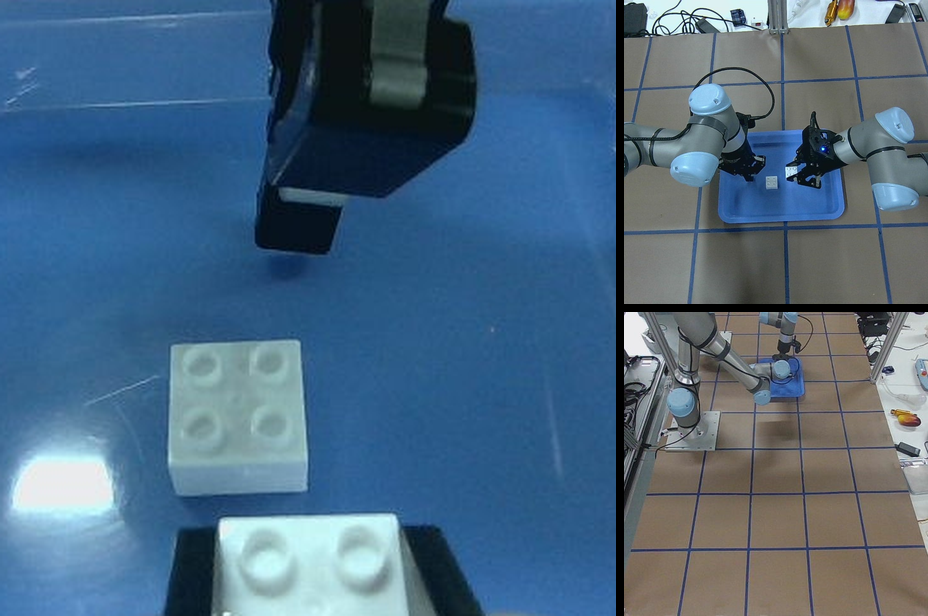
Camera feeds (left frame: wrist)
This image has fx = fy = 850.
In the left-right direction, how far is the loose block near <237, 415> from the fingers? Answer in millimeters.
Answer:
14 to the left
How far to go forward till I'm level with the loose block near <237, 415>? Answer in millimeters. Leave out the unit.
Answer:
40
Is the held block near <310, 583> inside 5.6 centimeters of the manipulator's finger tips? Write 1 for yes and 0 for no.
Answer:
1
